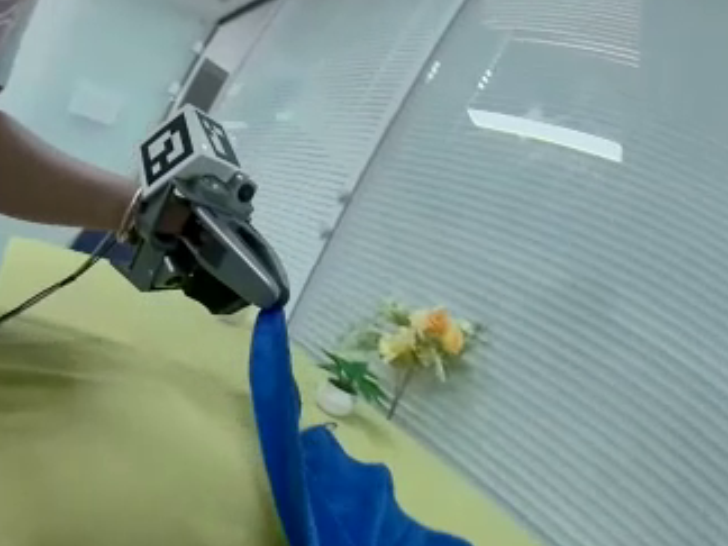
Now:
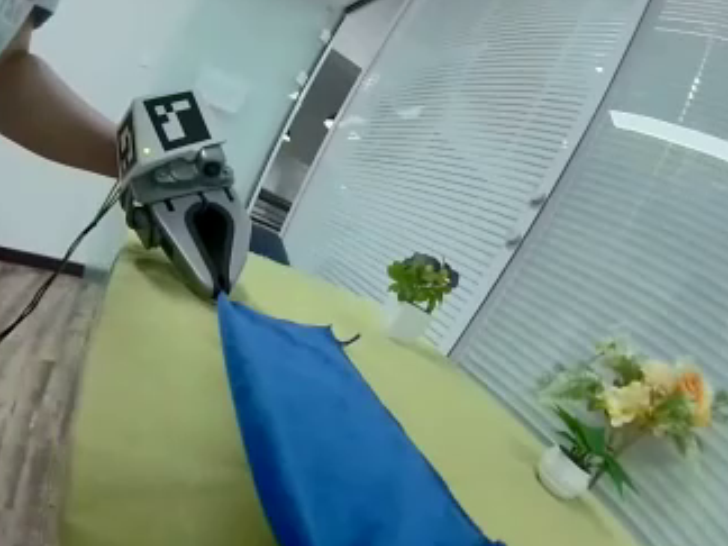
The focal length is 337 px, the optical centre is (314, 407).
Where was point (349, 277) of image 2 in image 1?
hidden
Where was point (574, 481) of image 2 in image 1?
[341, 402]
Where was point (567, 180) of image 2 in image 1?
[368, 180]
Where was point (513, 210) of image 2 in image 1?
[328, 208]
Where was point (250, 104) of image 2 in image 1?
[124, 115]
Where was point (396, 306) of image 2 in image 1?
hidden
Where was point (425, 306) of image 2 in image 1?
hidden
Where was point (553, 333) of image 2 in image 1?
[356, 303]
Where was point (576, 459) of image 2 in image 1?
[341, 385]
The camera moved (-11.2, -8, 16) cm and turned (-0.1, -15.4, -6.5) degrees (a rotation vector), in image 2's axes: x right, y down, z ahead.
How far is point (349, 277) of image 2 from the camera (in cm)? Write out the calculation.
Same point in image 1: hidden, so can't triangulate
Estimated depth: about 104.5 cm
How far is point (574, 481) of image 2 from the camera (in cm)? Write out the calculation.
Same point in image 1: (341, 402)
Lens distortion: too large to triangulate
Estimated depth: about 30.8 cm
